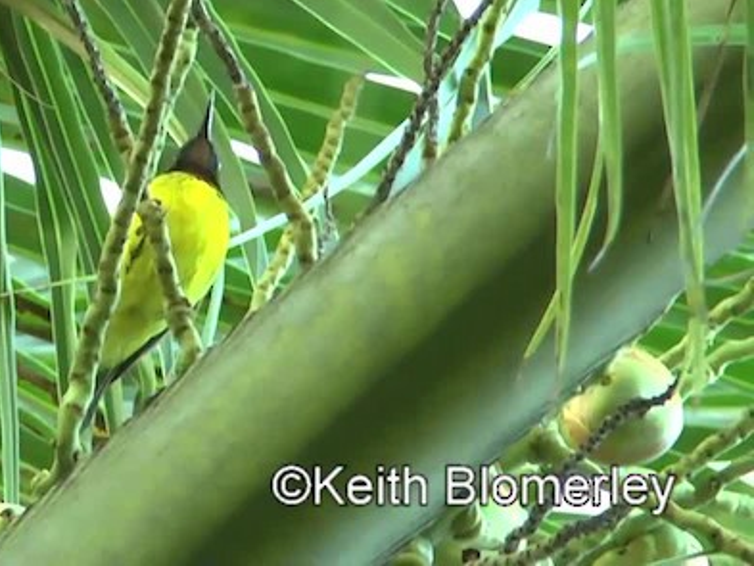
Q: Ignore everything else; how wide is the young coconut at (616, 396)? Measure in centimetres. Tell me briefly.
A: Maybe 4.9 cm.
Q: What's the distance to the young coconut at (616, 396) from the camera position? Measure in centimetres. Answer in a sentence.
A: I'd say 107.8 cm.
